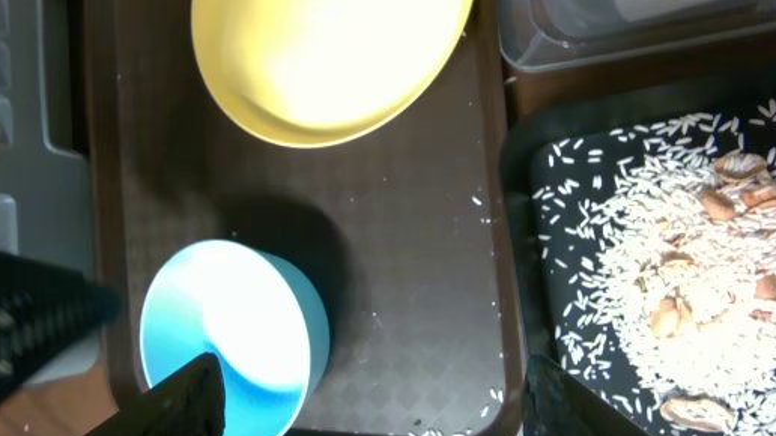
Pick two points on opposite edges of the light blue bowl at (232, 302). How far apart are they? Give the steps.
Real span ≈ 11.9 cm
Edge pixels: (161, 270), (303, 401)
Apparent span = √((303 - 161)² + (401 - 270)²) = 193 px
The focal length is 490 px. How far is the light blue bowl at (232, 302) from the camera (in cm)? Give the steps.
Distance = focal length · real span / apparent span = 490 · 11.9 / 193 = 30.2 cm
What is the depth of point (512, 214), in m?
0.246
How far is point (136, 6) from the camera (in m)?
0.364
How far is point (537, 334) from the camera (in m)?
0.245
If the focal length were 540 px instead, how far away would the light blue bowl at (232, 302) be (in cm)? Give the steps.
Distance = focal length · real span / apparent span = 540 · 11.9 / 193 = 33.3 cm
